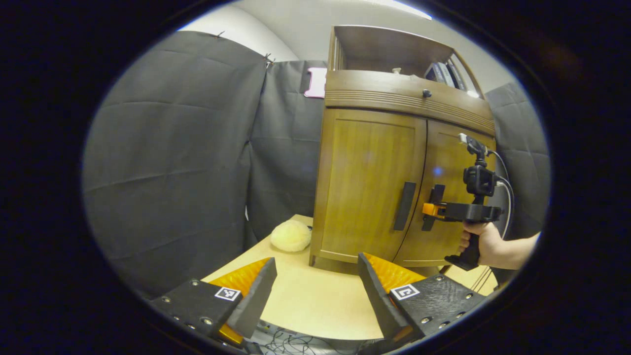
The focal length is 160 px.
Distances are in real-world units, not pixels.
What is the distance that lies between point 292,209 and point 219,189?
52.8cm

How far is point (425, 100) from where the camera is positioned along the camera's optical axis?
34.5 centimetres

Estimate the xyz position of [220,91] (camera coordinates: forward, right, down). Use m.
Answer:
(0.703, -0.587, -0.611)

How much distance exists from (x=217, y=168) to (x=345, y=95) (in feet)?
2.56

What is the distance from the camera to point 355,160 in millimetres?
455

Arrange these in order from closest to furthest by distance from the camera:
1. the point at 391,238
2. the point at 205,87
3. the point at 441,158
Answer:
the point at 441,158
the point at 391,238
the point at 205,87

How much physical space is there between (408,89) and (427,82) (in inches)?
3.87

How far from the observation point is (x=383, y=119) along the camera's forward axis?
406mm

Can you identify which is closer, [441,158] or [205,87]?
[441,158]

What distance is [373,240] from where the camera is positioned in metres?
0.48

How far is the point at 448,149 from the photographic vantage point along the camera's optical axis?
0.35 metres

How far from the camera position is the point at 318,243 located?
542mm

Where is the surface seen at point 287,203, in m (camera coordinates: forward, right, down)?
(1.100, -0.197, 0.201)

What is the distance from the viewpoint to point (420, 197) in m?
0.41

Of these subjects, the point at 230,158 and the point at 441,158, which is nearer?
the point at 441,158

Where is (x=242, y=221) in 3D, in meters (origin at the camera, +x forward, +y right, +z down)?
(0.956, -0.488, 0.328)

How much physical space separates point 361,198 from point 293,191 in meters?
0.66

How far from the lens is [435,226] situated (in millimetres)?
395

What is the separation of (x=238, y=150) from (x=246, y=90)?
50.7cm

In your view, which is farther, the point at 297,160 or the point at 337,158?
the point at 297,160

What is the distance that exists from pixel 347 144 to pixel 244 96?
0.90 metres

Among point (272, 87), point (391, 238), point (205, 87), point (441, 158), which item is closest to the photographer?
point (441, 158)
